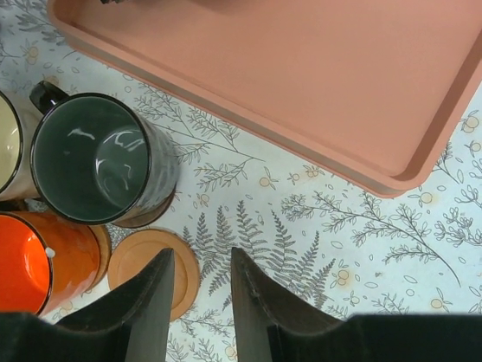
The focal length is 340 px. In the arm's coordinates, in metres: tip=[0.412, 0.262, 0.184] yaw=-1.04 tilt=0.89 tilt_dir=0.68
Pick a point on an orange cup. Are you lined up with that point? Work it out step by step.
Orange cup: at (17, 261)
Where the gripper would land if it went straight down: (237, 233)
Offset right in the picture ≈ -0.203 m
Offset up in the picture ≈ -0.027 m
Picture right, in the arm's axes = (cos(yaw), sin(yaw)) = (cos(-1.04), sin(-1.04)) = (0.506, -0.862)
Picture up, in the arm's axes = (-sin(yaw), cos(yaw)) = (0.862, 0.506)
Move = offset right · picture right + offset up · picture up = -0.203 · (0.506, -0.862) + (-0.027) · (0.862, 0.506) = (-0.126, 0.161) m
Target = tip + move = (0.412, 0.262) + (-0.126, 0.161) = (0.286, 0.423) m
Distance to move = √((-0.126)² + 0.161²) = 0.204 m
Lined up (within 0.02 m)? 0.204 ≥ 0.02, so no
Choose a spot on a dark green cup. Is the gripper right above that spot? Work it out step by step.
Dark green cup: at (104, 164)
Where the gripper would land if it went straight down: (237, 233)
Offset right in the picture ≈ -0.123 m
Offset up in the picture ≈ 0.063 m
Picture right, in the arm's axes = (cos(yaw), sin(yaw)) = (cos(-1.04), sin(-1.04)) = (0.506, -0.862)
Picture up, in the arm's axes = (-sin(yaw), cos(yaw)) = (0.862, 0.506)
Move = offset right · picture right + offset up · picture up = -0.123 · (0.506, -0.862) + 0.063 · (0.862, 0.506) = (-0.008, 0.138) m
Target = tip + move = (0.412, 0.262) + (-0.008, 0.138) = (0.404, 0.400) m
Distance to move = √((-0.008)² + 0.138²) = 0.138 m
Lined up (within 0.02 m)? 0.138 ≥ 0.02, so no
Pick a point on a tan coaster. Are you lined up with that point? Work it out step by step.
Tan coaster: at (137, 250)
Where the gripper would land if it went straight down: (237, 233)
Offset right in the picture ≈ -0.095 m
Offset up in the picture ≈ -0.017 m
Picture right, in the arm's axes = (cos(yaw), sin(yaw)) = (cos(-1.04), sin(-1.04)) = (0.506, -0.862)
Picture up, in the arm's axes = (-sin(yaw), cos(yaw)) = (0.862, 0.506)
Move = offset right · picture right + offset up · picture up = -0.095 · (0.506, -0.862) + (-0.017) · (0.862, 0.506) = (-0.063, 0.073) m
Target = tip + move = (0.412, 0.262) + (-0.063, 0.073) = (0.349, 0.335) m
Distance to move = √((-0.063)² + 0.073²) = 0.096 m
Lined up (within 0.02 m)? 0.096 ≥ 0.02, so no
